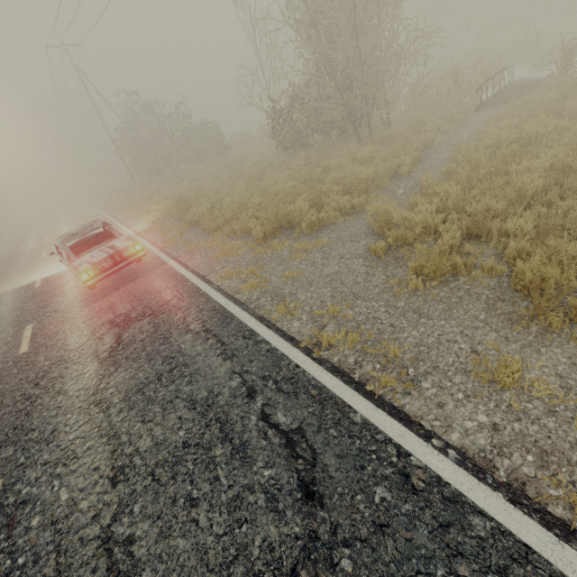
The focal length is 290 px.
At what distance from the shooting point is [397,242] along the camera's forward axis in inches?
221

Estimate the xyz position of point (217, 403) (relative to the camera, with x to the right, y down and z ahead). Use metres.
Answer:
(-0.86, 1.39, 3.50)

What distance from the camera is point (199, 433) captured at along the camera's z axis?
10.6 feet

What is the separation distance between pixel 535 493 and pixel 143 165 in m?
32.5

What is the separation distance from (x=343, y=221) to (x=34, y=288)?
10455mm

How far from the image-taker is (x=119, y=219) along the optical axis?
56.0ft

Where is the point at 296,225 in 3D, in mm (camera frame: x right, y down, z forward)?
(209, -1710, 7871)

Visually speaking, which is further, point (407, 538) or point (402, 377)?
point (402, 377)

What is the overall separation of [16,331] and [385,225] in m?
9.13

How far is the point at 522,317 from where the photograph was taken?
3.44 metres

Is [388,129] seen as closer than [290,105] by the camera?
Yes

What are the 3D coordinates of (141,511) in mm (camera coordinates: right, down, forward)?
(-1361, 2073, 2680)

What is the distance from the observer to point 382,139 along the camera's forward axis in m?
12.6

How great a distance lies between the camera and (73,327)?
6.34 m

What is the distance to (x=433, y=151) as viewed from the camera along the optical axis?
10.3 metres

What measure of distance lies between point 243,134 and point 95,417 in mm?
27961

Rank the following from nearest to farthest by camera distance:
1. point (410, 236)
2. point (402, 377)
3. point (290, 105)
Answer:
point (402, 377), point (410, 236), point (290, 105)

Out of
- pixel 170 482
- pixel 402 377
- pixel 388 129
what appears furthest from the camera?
pixel 388 129

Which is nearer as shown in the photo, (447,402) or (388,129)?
(447,402)

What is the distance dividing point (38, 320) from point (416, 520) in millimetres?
8968

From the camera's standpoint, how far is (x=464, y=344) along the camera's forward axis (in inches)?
133

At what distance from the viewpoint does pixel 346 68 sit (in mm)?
13773
